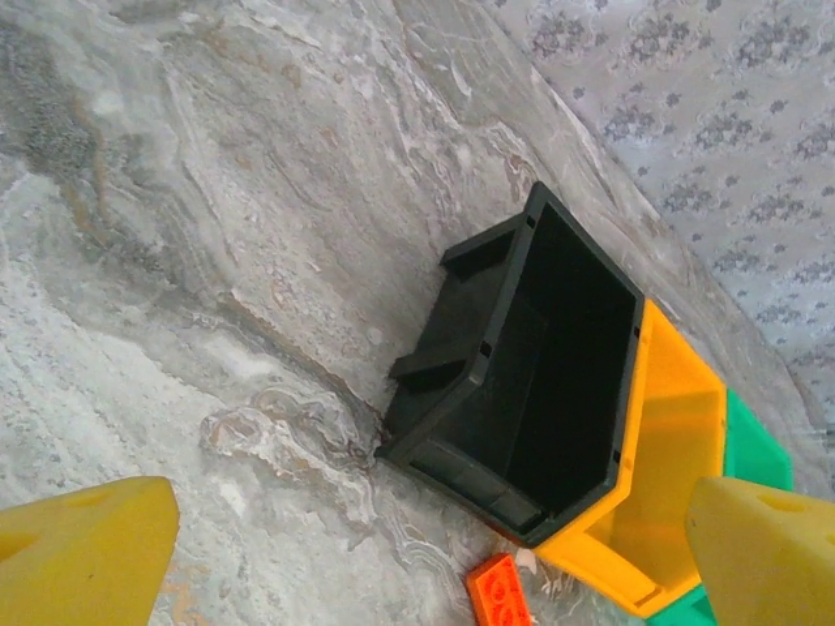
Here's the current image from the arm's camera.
**In photo terms, if a rope tied to the orange bin at column 654, row 557 is pulled leftwards, does the orange bin at column 654, row 557 move toward the centre or away from the centre?**
Toward the centre.

**If the photo were flipped horizontally, which side would the orange bin at column 654, row 557 be on, left or right?**
Left.

